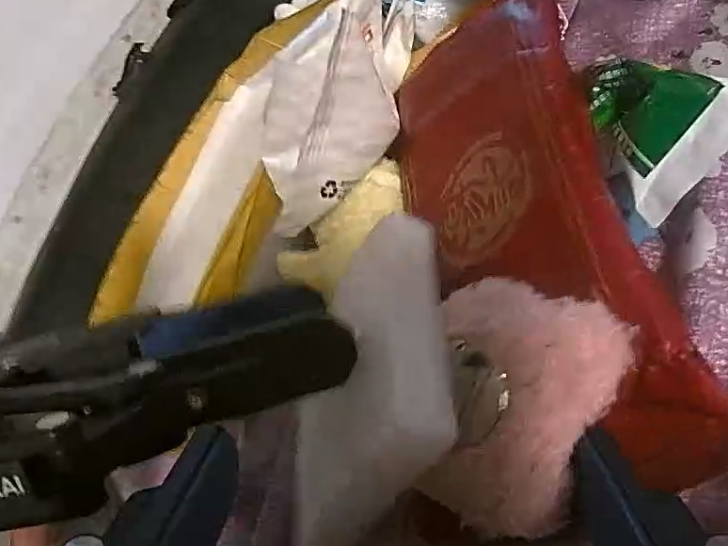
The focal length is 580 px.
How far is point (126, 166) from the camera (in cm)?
124.8
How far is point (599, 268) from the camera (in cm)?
12.1
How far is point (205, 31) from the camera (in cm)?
134.5
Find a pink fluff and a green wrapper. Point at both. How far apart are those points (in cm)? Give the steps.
Pink fluff: pixel (531, 396), depth ≈ 11.1 cm
Green wrapper: pixel (664, 113), depth ≈ 13.0 cm
Gap in the image plane ≈ 7.5 cm
Depth gap = 13.0 - 11.1 = 1.9 cm
Total distance = √(gap in the image plane² + depth gap²) = √(7.5² + 1.9²) = 7.7 cm
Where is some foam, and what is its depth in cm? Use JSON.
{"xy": [382, 378], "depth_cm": 12.5}
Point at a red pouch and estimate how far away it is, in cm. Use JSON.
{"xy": [531, 228], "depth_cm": 14.1}
